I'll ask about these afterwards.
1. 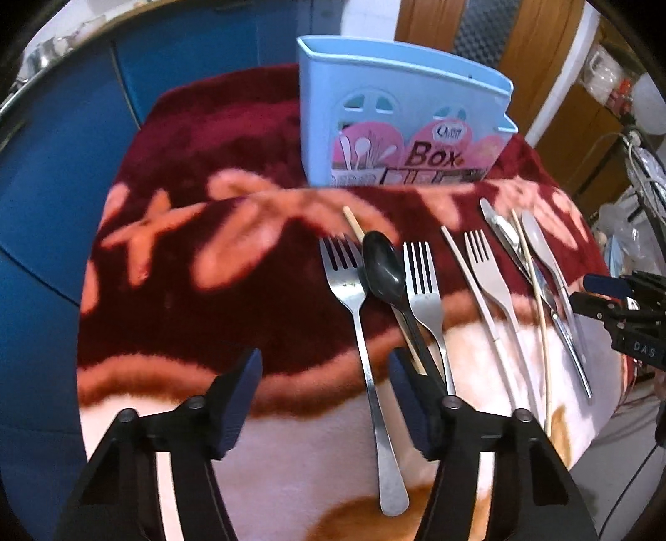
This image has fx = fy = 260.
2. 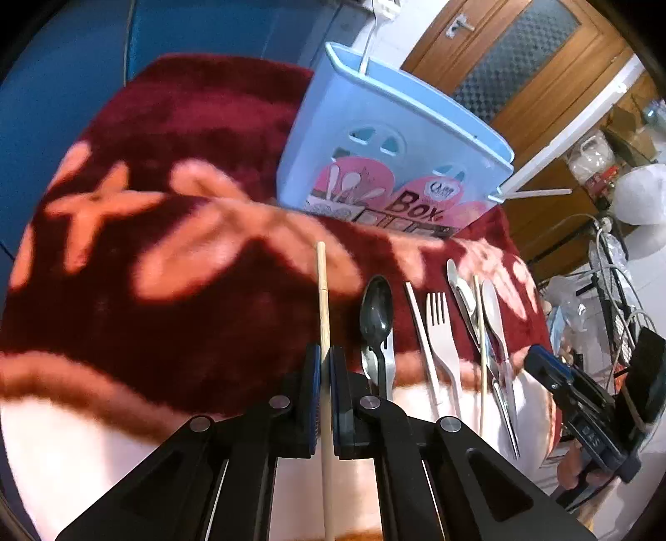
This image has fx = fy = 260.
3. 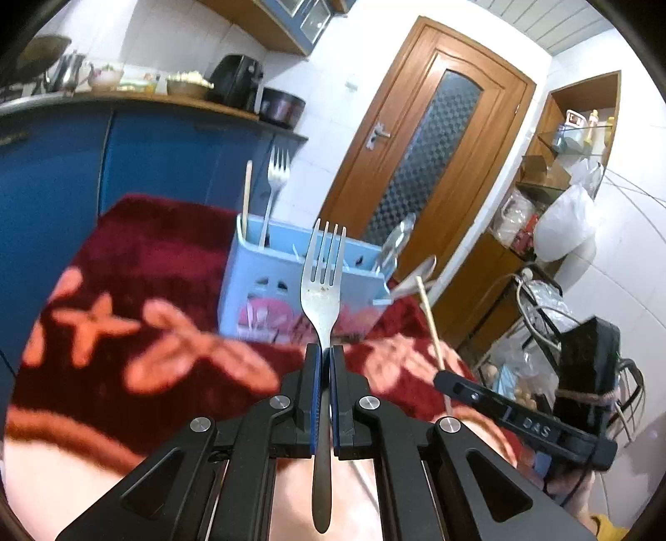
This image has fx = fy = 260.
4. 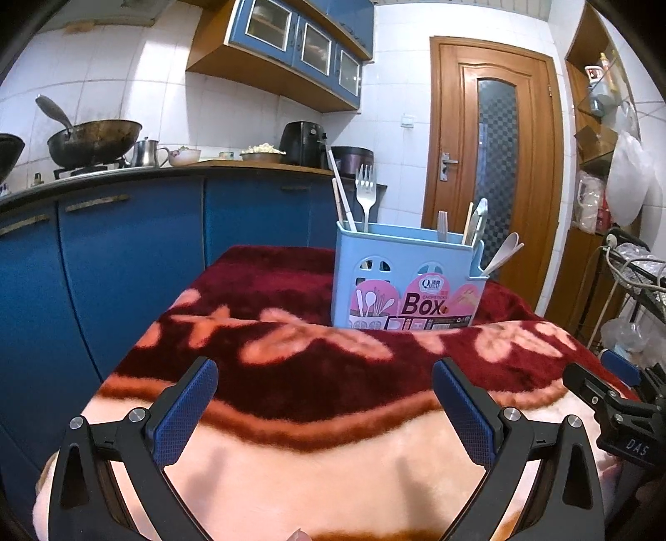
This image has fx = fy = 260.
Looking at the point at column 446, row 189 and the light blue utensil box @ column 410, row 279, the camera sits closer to the light blue utensil box @ column 410, row 279.
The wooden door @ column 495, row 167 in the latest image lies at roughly 1.144 m from the camera.
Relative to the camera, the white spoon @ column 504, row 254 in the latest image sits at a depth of 0.250 m.
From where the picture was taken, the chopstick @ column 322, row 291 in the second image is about 0.140 m away.
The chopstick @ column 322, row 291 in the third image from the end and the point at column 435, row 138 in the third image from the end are 0.109 m apart.
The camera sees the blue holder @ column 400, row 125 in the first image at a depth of 0.140 m.
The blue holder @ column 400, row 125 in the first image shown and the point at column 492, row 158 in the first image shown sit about 0.118 m from each other.
